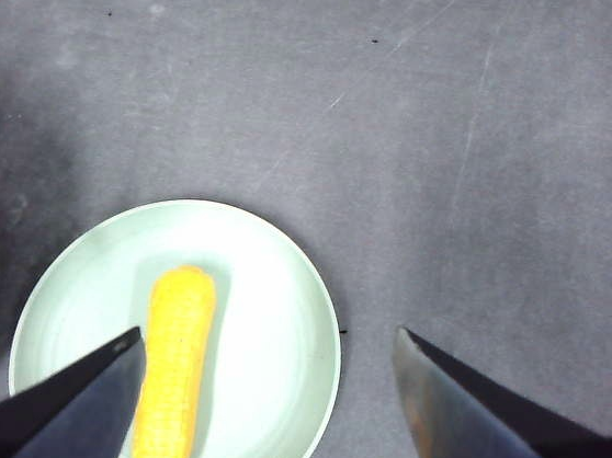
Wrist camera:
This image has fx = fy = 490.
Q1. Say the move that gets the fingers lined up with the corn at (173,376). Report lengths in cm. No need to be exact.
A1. Left by 5 centimeters and down by 10 centimeters.

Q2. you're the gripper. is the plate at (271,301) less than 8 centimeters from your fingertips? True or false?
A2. False.

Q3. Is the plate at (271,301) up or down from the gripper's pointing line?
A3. Down.

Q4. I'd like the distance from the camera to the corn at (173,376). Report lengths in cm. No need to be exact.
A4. 28 centimeters.

